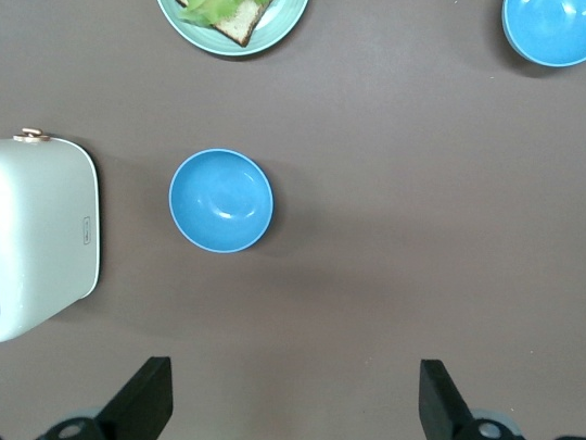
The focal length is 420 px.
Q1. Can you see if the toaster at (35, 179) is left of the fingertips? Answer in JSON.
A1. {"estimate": true}

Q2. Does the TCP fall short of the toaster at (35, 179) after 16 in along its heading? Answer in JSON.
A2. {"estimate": false}

